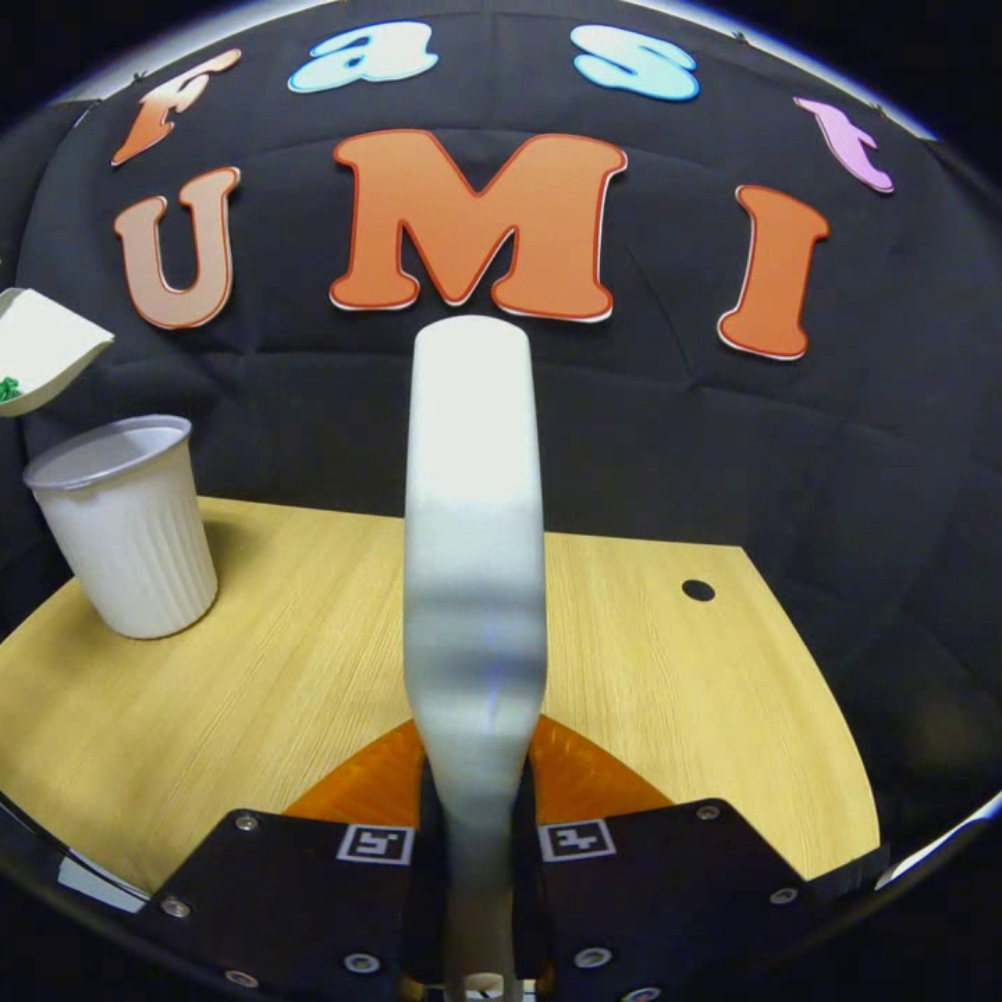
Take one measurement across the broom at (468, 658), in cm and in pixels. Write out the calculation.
Real size ≈ 3.4 cm
Opposite edges: (404, 658), (547, 658)
Size in the image = 547 − 404 = 143 px
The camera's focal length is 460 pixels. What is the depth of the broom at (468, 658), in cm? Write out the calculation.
Depth = focal length × real size ÷ size in the image = 460 × 3.4 ÷ 143 = 10.9 cm
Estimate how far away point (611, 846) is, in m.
0.064
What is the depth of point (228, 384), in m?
0.495
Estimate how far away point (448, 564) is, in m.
0.104
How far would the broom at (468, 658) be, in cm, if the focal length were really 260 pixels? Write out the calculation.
Depth = focal length × real size ÷ size in the image = 260 × 3.4 ÷ 143 = 6.2 cm
